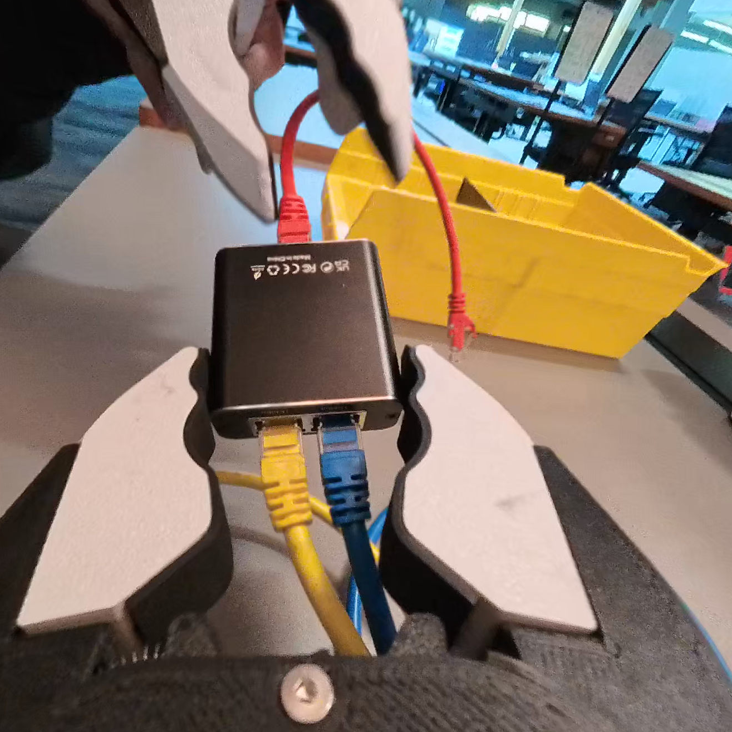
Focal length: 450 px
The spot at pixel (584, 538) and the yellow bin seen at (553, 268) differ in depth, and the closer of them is the spot at pixel (584, 538).
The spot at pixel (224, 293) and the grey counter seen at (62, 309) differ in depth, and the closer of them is the spot at pixel (224, 293).
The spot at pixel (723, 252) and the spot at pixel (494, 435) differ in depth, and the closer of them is the spot at pixel (494, 435).
